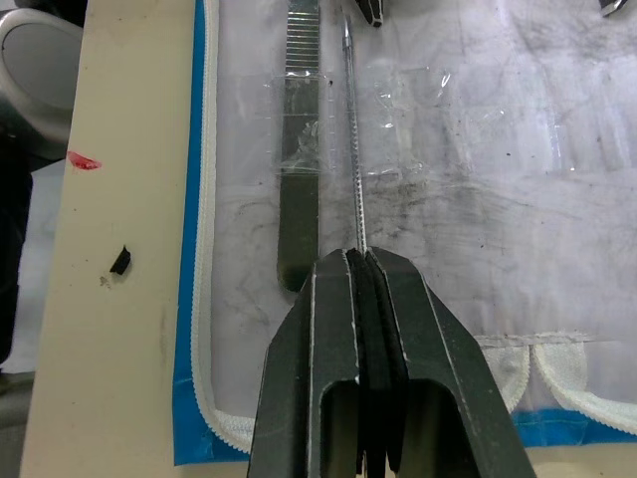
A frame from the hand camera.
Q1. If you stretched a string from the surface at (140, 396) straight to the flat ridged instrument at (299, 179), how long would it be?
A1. The surface at (140, 396) and the flat ridged instrument at (299, 179) sit about 0.072m from each other.

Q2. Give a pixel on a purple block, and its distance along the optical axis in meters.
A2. I can't spot any purple block.

